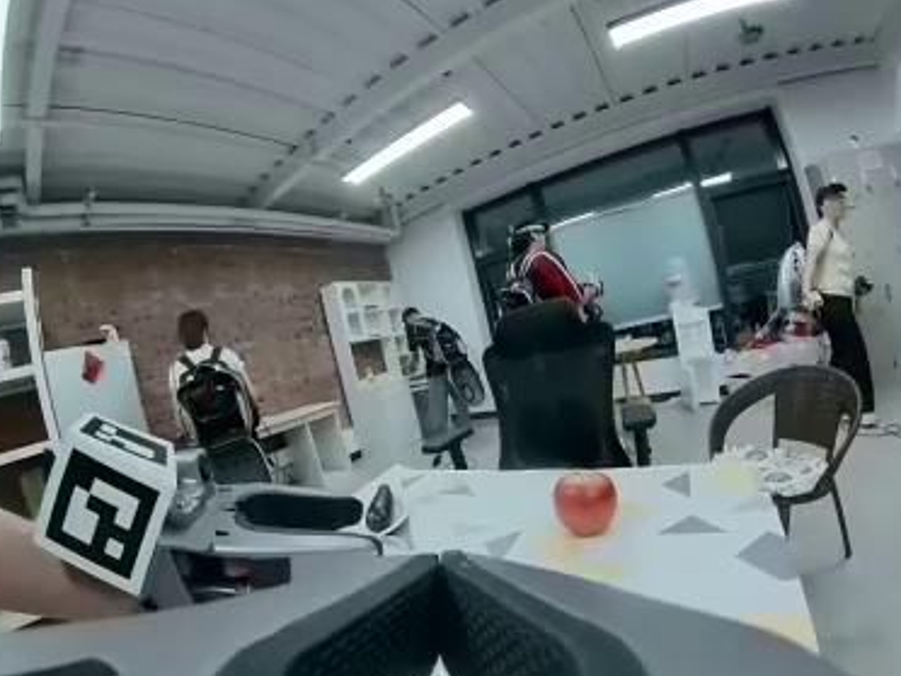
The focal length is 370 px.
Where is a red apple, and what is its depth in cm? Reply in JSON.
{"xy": [587, 500], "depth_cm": 40.0}
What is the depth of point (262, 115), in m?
2.157
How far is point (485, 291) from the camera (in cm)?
432.3
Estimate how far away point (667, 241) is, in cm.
320.9
